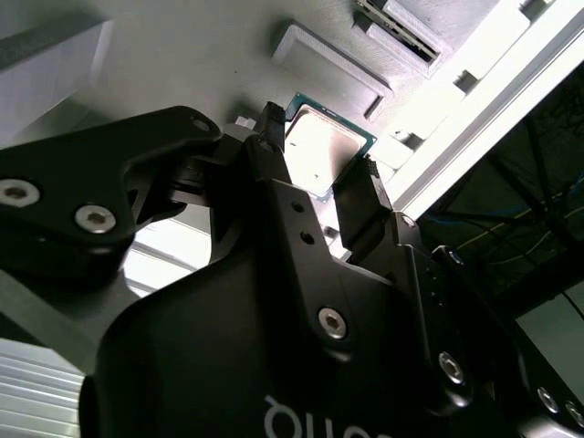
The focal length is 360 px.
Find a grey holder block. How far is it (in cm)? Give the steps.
Position in the image: (303, 52)
Edge pixels: (281, 40), (386, 104)
Span in the image = √((386 − 281)² + (104 − 40)²) = 123 px
Actual span ≈ 5.7 cm
Distance from the camera = focal length × actual span / span in the image = 360 × 5.7 / 123 = 16.7 cm
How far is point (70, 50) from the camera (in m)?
0.138
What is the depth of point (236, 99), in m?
0.181
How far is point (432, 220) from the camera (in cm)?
123.4
